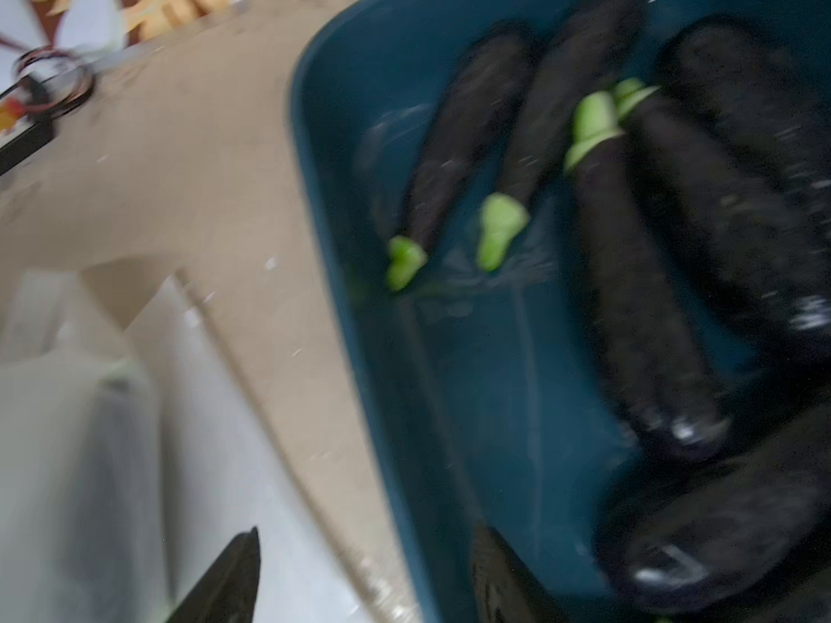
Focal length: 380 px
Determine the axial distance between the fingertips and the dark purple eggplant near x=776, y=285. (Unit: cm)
Around 9.0 cm to go.

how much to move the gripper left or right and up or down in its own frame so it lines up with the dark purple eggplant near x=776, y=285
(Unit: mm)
It's 173 mm to the right and 35 mm up.

